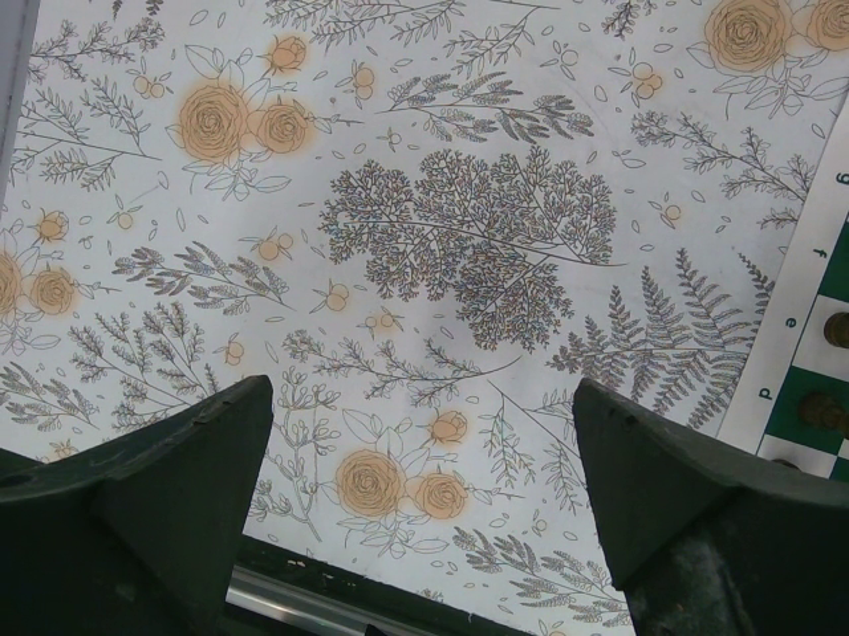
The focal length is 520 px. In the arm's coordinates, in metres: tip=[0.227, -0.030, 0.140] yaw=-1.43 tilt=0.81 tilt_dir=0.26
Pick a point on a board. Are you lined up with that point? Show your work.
Board: pixel (793, 371)
Going straight down, the gripper lands at: (451, 344)
Error right in the picture ≈ 0.174 m
Error up in the picture ≈ -0.010 m
Picture right, in the arm's axes = (cos(yaw), sin(yaw)) = (cos(-1.43), sin(-1.43)) = (0.140, -0.990)
Picture up, in the arm's axes = (-sin(yaw), cos(yaw)) = (0.990, 0.140)
Move = error right * picture right + error up * picture up = 0.174 * (0.140, -0.990) + (-0.010) * (0.990, 0.140) = (0.014, -0.174) m
Target = tip + move = (0.227, -0.030) + (0.014, -0.174) = (0.241, -0.204) m
Distance to move = sqrt(0.014^2 + (-0.174)^2) = 0.175 m
Lined up (within 0.02 m)? 0.175 >= 0.02, so no
